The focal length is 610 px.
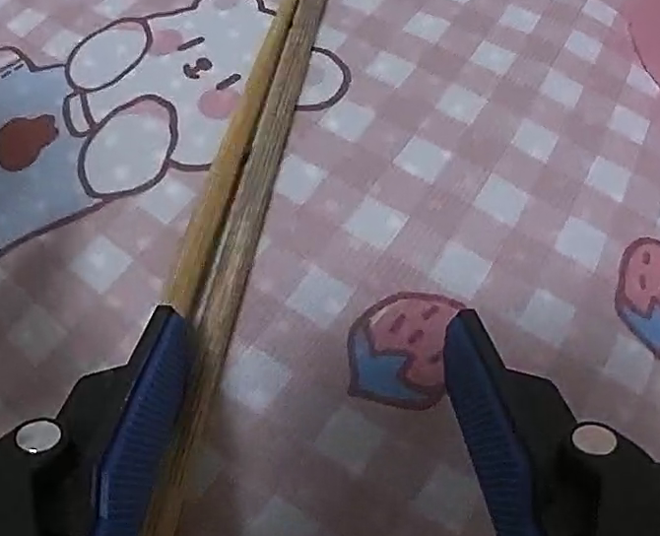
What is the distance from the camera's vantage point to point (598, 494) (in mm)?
71

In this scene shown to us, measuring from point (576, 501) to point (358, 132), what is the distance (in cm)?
11.5

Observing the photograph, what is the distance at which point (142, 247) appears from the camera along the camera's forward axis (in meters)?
0.14

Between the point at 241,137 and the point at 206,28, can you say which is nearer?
the point at 241,137

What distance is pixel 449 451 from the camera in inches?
4.87

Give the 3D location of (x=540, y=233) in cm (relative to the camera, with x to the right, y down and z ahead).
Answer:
(5.3, -0.8, 14.8)

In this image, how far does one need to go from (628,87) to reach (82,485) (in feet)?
0.60

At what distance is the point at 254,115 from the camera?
0.16 meters

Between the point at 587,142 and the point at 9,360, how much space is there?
16.3cm

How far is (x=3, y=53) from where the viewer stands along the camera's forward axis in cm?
17.5

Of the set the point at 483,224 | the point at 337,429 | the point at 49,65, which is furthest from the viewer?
the point at 49,65

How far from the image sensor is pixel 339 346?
0.13 m

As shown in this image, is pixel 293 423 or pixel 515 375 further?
pixel 293 423

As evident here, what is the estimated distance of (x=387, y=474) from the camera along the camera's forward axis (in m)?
0.12

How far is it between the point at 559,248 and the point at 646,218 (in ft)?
0.10

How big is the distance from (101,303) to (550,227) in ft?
0.37

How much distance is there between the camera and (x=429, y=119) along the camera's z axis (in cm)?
16.4

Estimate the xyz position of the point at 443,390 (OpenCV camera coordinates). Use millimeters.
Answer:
(25, 27, 130)

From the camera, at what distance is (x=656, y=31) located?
0.17 meters

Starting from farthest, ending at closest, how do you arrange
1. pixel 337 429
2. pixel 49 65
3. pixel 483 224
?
1. pixel 49 65
2. pixel 483 224
3. pixel 337 429

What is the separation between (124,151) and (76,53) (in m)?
0.05

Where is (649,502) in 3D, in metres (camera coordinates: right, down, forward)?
(0.041, 0.032, 0.068)
